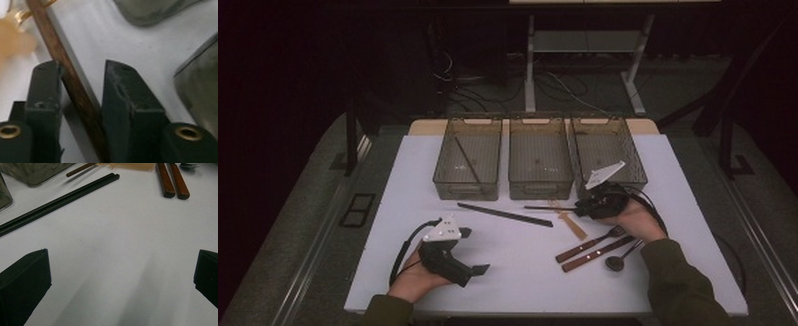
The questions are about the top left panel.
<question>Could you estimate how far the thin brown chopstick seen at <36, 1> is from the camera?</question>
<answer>12.0 centimeters</answer>
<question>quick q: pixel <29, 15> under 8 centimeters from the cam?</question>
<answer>No</answer>
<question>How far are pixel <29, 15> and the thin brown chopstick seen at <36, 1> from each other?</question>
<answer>0.8 centimeters</answer>
